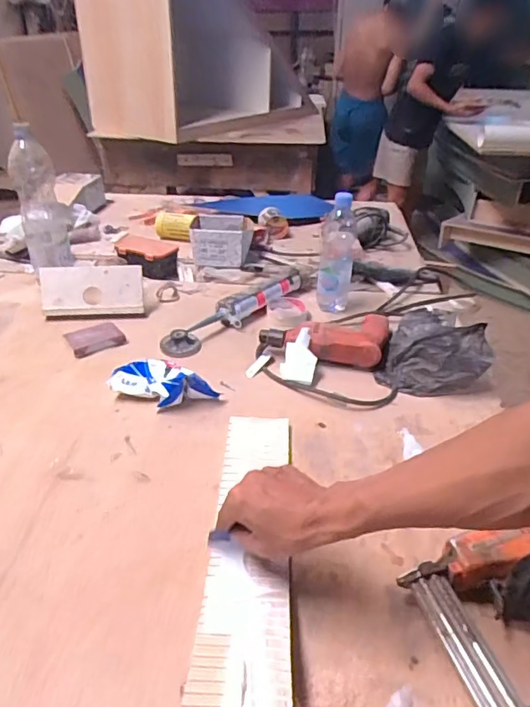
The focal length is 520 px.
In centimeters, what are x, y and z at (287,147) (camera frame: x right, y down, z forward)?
(10.7, -98.3, 250.7)

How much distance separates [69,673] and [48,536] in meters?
0.165

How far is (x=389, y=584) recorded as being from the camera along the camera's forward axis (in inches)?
22.62

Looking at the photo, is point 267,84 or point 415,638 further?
point 267,84

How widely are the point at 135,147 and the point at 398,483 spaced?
7.625 ft

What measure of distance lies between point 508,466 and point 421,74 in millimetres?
2558

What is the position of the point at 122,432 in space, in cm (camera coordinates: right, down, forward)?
(-20.8, 11.6, 75.0)

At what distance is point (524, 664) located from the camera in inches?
19.82

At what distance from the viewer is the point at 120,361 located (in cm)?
88.4

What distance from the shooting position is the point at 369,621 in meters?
0.543

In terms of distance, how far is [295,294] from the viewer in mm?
1125

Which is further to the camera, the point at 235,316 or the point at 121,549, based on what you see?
the point at 235,316

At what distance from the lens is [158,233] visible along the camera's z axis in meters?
1.361

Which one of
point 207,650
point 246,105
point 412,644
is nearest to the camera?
point 207,650

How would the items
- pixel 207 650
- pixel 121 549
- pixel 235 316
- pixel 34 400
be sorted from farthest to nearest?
pixel 235 316 → pixel 34 400 → pixel 121 549 → pixel 207 650

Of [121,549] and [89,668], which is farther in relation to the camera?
[121,549]

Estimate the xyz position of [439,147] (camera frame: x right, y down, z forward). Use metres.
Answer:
(0.856, -1.014, 2.602)

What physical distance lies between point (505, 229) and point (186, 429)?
2.429 meters

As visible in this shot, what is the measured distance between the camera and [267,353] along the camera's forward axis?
36.43 inches

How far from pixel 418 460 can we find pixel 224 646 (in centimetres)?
24.6

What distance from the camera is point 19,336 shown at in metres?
0.952

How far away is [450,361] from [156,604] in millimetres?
575

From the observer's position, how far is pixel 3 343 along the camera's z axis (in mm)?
933
